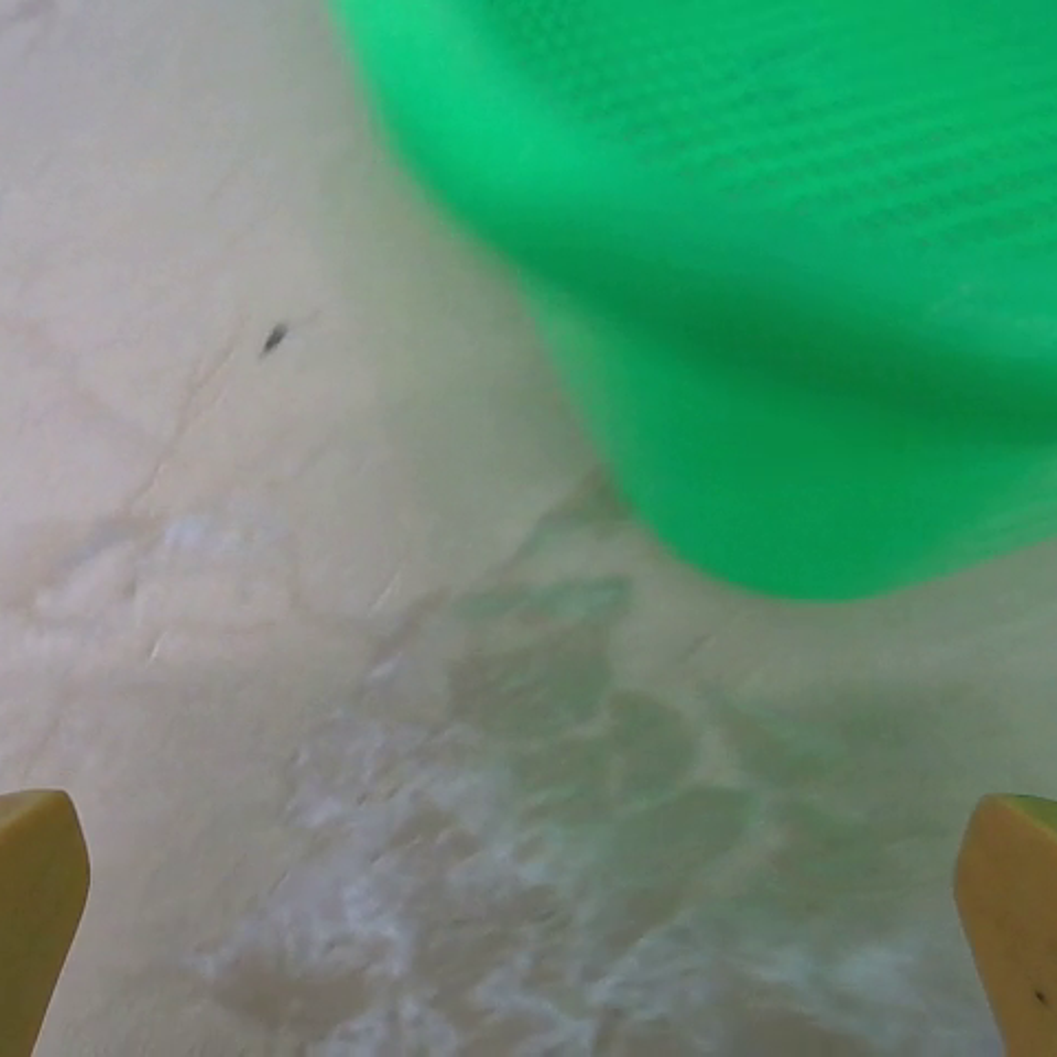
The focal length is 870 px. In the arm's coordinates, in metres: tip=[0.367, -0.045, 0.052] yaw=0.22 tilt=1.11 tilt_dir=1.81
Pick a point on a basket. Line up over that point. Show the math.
Basket: pixel (866, 265)
Spot straight below the gripper: (529, 922)
Error right in the image ≈ 0.026 m
Error up in the image ≈ 0.022 m
Image right, in the arm's axes = (cos(yaw), sin(yaw)) = (cos(0.22), sin(0.22)) = (0.976, 0.218)
Image up, in the arm's axes = (-sin(yaw), cos(yaw)) = (-0.218, 0.976)
Move = error right × image right + error up × image up = 0.026 × (0.976, 0.218) + 0.022 × (-0.218, 0.976) = (0.021, 0.027) m
Target = tip + move = (0.367, -0.045) + (0.021, 0.027) = (0.388, -0.018) m
Length of the move = √(0.021² + 0.027²) = 0.034 m
Lined up before the move (within 0.02 m)? 0.034 ≥ 0.02, so no
